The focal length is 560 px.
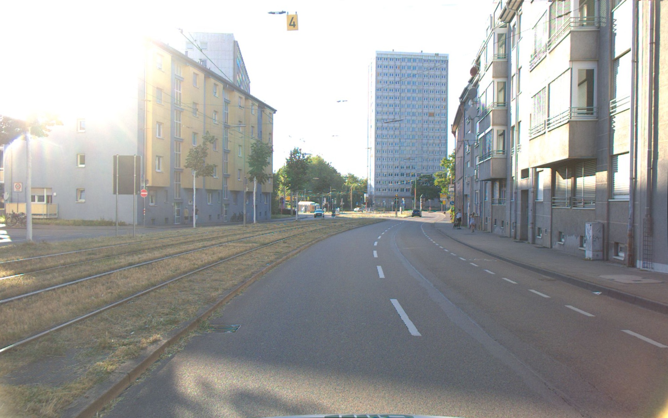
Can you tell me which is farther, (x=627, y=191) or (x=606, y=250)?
(x=606, y=250)

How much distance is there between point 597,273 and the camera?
43.2 ft

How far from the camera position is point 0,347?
18.3ft

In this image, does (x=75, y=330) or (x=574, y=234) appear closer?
(x=75, y=330)

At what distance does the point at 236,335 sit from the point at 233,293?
9.40 ft

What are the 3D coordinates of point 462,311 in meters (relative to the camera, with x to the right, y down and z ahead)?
(1.90, 1.55, 8.66)

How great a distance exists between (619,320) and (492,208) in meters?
31.2

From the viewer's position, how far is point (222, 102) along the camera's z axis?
6253cm

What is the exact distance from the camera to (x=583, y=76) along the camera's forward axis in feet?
67.0

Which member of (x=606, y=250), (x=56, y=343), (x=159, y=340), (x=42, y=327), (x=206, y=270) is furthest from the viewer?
(x=606, y=250)

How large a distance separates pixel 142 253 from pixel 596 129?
1424cm

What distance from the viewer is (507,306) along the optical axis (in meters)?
9.08

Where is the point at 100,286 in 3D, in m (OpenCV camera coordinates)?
(-3.89, 1.26, 9.16)

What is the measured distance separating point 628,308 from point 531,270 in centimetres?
614

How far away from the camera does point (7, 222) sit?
40186 millimetres

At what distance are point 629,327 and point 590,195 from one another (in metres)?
12.2

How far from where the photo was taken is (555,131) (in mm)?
19613

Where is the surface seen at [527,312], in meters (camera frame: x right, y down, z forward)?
(2.90, 1.57, 8.68)

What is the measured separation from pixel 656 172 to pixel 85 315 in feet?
43.3

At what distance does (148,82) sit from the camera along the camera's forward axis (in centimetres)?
4714

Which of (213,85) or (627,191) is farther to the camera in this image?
(213,85)

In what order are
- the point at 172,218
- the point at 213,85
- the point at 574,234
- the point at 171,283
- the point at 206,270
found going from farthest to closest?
the point at 213,85 > the point at 172,218 > the point at 574,234 > the point at 206,270 > the point at 171,283

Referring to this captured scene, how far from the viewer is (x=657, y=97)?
45.8 ft
